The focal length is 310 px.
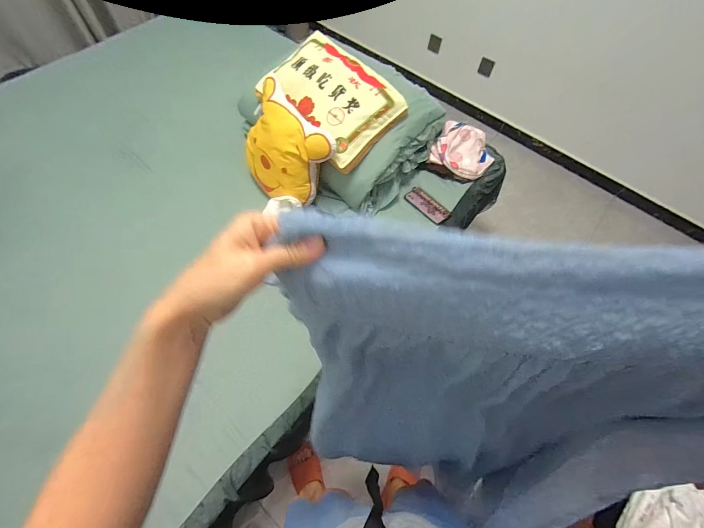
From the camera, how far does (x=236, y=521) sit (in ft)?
3.63

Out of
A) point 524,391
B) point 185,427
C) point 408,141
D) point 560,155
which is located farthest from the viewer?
point 560,155

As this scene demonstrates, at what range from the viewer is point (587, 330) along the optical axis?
226 millimetres

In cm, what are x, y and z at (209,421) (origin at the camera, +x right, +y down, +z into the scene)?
(-33.7, 37.2, 72.9)

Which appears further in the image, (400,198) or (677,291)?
(400,198)

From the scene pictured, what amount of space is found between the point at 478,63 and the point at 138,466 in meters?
2.70

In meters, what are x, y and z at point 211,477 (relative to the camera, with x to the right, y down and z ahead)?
(-0.321, 0.488, 0.702)

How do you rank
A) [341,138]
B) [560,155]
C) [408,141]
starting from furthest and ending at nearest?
[560,155] → [408,141] → [341,138]

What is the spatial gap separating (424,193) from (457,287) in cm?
94.2

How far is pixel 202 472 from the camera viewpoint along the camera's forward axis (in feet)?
2.31

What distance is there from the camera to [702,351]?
21.9 centimetres

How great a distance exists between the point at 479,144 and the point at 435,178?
23.2 centimetres

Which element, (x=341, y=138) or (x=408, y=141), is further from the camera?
(x=408, y=141)

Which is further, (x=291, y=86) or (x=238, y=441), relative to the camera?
(x=291, y=86)

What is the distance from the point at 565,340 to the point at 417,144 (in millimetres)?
968

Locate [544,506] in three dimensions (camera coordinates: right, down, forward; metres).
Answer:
(0.313, 0.394, 0.500)

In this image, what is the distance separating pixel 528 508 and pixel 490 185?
1.03 metres

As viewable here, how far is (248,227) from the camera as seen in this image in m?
0.24

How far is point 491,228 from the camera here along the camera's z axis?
1.76 meters

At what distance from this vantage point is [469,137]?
46.54 inches

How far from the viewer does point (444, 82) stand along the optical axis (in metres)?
2.35

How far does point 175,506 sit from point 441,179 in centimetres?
121.7

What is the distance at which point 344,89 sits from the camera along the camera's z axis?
953 mm
